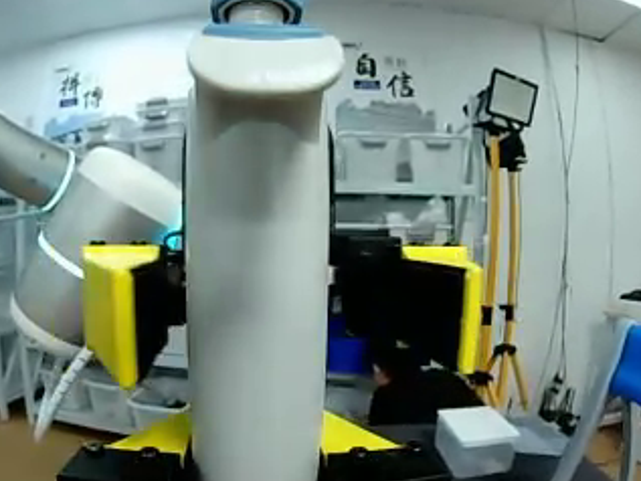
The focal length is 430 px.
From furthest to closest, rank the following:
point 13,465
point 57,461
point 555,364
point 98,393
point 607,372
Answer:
point 555,364
point 98,393
point 57,461
point 13,465
point 607,372

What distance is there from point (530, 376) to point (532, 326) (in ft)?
1.058

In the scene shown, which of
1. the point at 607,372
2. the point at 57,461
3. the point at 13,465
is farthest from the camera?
the point at 57,461

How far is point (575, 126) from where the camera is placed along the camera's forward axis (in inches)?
95.52

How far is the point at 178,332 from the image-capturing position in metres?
1.930

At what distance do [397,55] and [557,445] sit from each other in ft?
7.835

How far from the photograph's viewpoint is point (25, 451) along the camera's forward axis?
5.180 feet

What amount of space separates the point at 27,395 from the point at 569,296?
11.039ft

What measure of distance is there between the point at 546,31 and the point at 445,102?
106.6 cm

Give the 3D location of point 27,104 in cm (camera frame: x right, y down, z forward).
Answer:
(-210.2, -104.2, 247.3)

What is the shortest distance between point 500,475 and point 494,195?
142.6cm

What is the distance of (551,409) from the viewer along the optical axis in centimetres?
230.9

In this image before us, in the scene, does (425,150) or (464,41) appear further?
(464,41)

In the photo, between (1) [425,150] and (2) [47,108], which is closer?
(1) [425,150]

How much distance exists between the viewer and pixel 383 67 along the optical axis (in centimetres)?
244.4

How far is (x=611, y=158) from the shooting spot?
2426 mm

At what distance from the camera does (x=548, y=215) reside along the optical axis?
2403 mm

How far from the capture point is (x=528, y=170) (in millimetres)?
2415

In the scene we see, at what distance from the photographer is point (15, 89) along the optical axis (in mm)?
2477

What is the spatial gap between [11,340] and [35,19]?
2.213m

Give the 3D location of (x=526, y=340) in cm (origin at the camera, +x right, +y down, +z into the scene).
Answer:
(129.6, 59.5, 237.7)

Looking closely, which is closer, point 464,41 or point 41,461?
point 41,461

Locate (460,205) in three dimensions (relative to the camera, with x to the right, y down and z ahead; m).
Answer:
(0.746, -0.190, 2.186)
